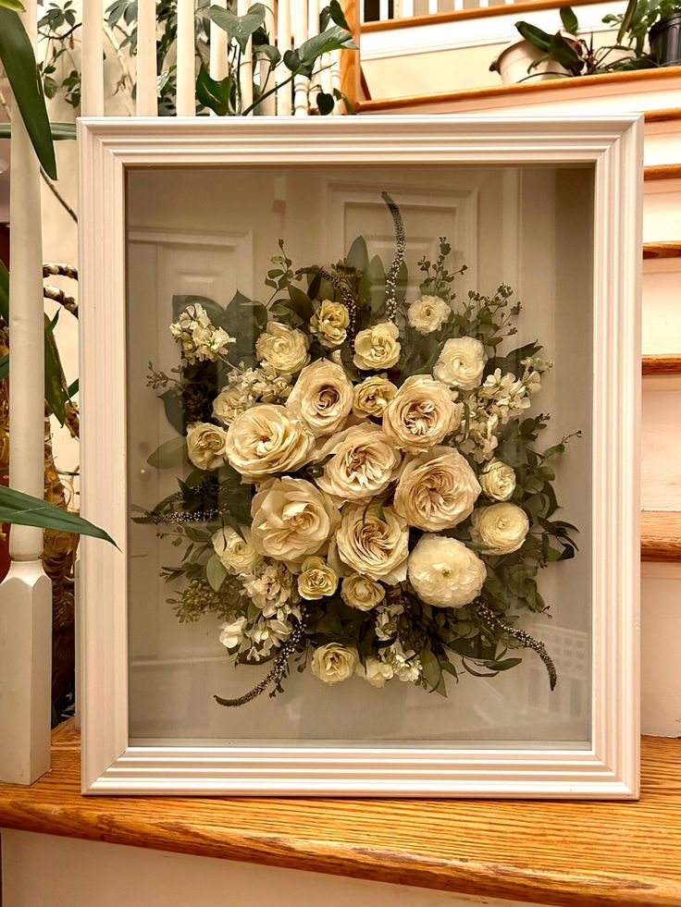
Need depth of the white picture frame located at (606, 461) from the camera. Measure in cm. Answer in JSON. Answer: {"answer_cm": 74.2}
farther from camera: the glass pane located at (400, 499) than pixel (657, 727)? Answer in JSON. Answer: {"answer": false}
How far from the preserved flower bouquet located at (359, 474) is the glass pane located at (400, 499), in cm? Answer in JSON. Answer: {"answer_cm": 4.1}
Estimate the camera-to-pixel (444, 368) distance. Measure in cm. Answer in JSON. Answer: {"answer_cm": 74.9}
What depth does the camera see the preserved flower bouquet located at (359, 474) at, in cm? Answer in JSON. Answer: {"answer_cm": 73.8}
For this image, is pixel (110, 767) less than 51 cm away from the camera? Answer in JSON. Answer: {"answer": false}
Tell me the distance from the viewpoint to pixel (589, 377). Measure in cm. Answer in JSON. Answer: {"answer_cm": 75.3}
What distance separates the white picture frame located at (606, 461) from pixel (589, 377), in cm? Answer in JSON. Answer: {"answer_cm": 7.5}
